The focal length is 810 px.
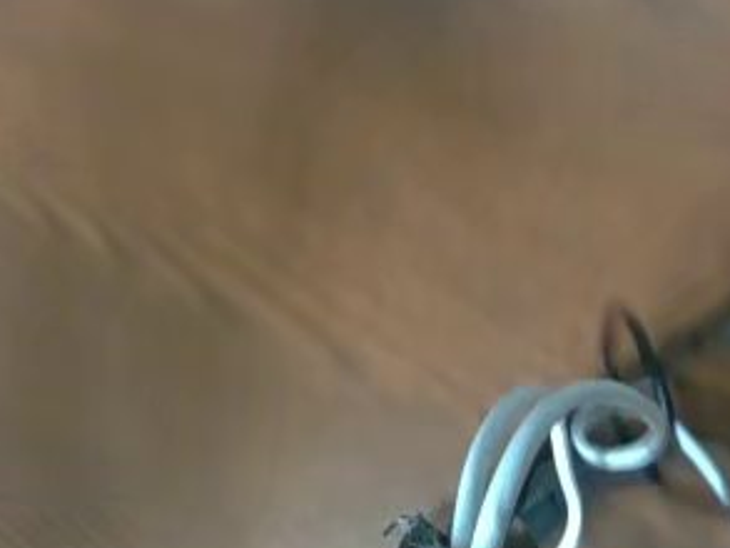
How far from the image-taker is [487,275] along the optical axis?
0.38 meters

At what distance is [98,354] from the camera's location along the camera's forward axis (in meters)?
0.46

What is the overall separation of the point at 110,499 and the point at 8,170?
0.754ft

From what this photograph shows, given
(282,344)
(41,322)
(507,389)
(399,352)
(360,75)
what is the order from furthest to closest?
(41,322) → (360,75) → (282,344) → (399,352) → (507,389)

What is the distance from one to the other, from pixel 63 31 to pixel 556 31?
330 mm

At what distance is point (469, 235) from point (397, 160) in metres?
0.06

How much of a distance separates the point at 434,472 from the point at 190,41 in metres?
0.30

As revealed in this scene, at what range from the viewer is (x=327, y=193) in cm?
43.1

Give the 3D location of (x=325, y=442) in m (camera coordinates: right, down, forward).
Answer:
(-0.018, 0.081, 0.389)

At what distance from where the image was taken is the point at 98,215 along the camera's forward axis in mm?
494

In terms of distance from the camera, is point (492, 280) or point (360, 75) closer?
point (492, 280)

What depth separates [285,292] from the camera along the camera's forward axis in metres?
0.42

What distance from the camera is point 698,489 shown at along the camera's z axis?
312mm

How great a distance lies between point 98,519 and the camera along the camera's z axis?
1.412 ft

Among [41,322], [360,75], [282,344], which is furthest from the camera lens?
[41,322]

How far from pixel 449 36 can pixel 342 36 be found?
0.211ft

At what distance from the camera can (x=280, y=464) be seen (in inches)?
15.54

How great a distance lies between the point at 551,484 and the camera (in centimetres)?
33.8

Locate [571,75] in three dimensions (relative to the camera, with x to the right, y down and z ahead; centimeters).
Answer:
(10.2, -9.7, 39.2)

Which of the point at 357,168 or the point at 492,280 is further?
the point at 357,168

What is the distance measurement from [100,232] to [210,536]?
7.57 inches

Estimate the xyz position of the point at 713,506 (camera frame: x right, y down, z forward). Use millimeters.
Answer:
(140, 94, 307)

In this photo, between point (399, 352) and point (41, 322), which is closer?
point (399, 352)
